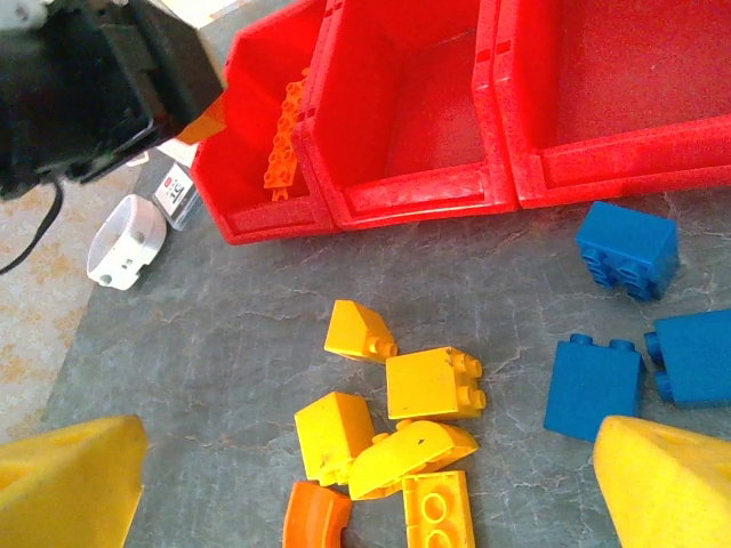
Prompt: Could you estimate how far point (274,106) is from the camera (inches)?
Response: 16.0

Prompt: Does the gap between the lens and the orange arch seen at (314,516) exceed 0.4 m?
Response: no

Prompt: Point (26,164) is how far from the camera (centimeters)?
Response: 17.7

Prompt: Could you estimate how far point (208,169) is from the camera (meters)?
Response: 0.350

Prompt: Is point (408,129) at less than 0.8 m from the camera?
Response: yes

